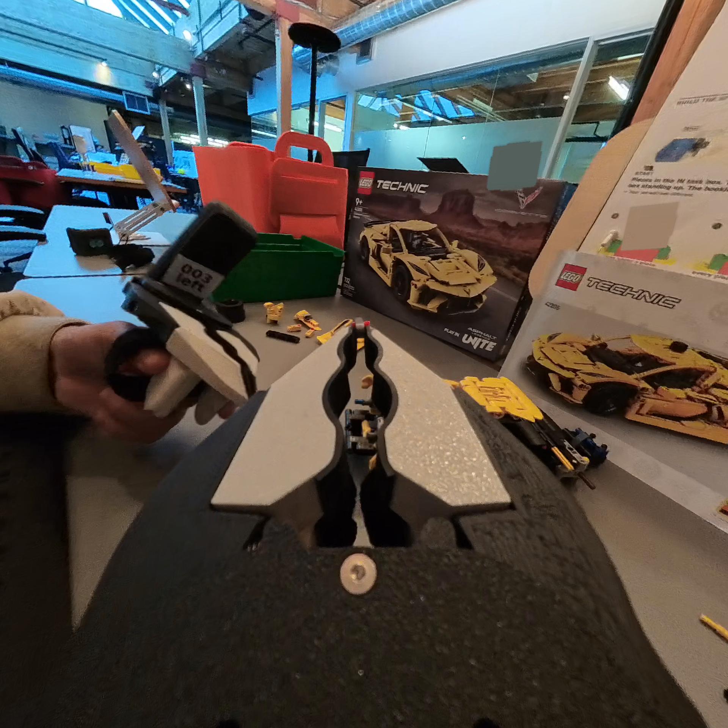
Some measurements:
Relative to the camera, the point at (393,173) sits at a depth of 55.5 centimeters.
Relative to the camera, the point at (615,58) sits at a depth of 289.9 centimeters.
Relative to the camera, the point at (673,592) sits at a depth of 21.2 centimeters.
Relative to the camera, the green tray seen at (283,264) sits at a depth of 59.6 centimeters.
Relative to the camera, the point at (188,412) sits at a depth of 30.8 centimeters.
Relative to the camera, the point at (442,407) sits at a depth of 8.9 centimeters.
